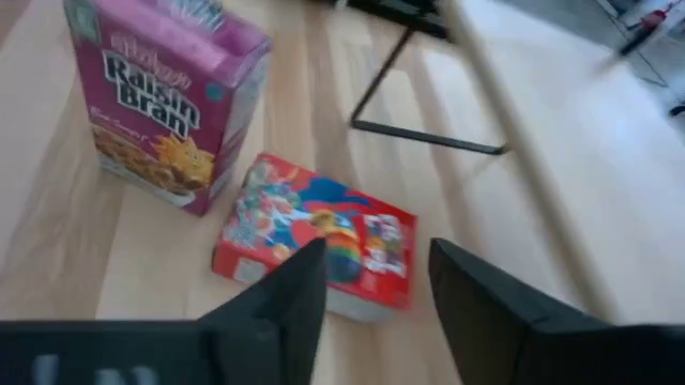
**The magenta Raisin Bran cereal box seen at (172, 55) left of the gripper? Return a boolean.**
true

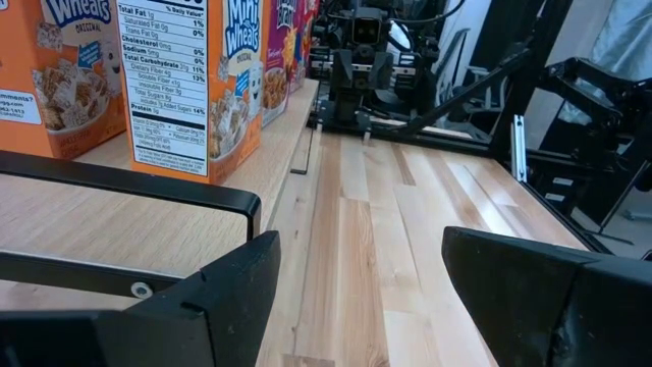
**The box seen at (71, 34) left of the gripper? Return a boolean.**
true

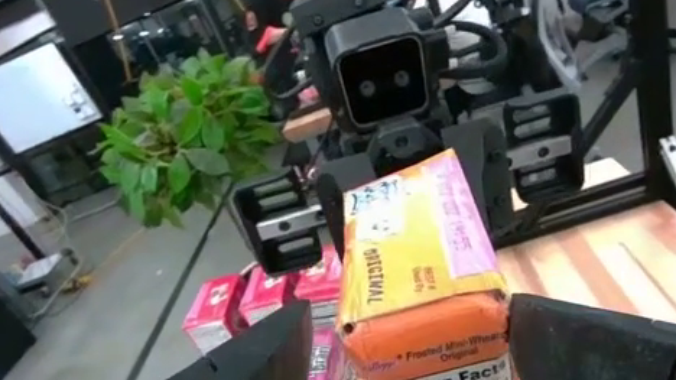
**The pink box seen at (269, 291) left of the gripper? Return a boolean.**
true

